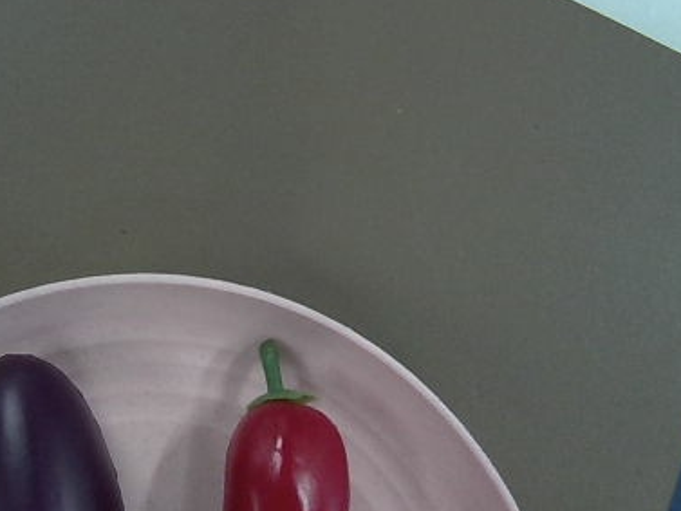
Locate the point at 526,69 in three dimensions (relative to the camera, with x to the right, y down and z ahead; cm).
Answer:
(6.6, -6.6, 30.4)

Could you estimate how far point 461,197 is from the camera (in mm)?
289

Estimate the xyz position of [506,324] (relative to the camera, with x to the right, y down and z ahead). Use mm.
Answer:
(54, 22, 281)

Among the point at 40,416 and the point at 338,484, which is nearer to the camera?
the point at 40,416

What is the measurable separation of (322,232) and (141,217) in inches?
2.34

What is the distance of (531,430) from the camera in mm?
274

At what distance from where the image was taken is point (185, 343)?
0.25 metres

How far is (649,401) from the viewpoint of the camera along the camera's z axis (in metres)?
0.28

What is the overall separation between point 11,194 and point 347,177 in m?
0.11

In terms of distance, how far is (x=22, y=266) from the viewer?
259 millimetres

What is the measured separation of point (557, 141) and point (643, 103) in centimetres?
3.6

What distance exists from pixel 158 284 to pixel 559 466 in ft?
0.45

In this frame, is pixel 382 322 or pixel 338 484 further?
pixel 382 322

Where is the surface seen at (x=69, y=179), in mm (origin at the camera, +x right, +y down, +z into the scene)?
(-88, -25, 267)

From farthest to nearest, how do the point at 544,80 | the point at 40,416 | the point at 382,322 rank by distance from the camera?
1. the point at 544,80
2. the point at 382,322
3. the point at 40,416

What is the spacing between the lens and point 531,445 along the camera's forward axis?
0.27 m

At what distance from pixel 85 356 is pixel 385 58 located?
0.473ft

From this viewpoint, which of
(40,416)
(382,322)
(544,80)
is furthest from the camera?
(544,80)

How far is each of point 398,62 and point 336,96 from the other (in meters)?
0.03

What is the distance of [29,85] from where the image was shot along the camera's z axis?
0.27 m

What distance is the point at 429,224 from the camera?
28.5cm

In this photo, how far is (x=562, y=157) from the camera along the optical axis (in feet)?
0.98
